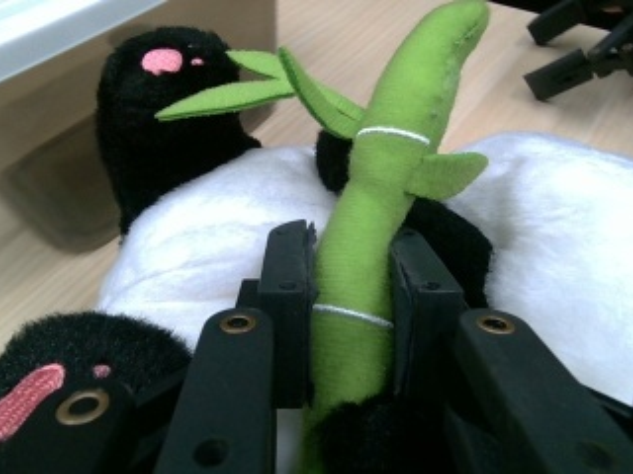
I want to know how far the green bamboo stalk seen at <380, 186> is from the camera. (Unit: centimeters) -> It's 9.3 cm away.
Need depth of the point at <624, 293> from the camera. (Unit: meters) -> Estimated at 0.085 m.
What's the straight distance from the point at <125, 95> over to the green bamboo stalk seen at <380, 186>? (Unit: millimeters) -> Just about 76 mm.
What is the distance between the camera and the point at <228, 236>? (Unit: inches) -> The camera is 4.1 in from the point at <228, 236>.
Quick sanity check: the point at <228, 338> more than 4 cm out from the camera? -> yep
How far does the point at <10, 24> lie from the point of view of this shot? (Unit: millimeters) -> Roughly 158 mm.
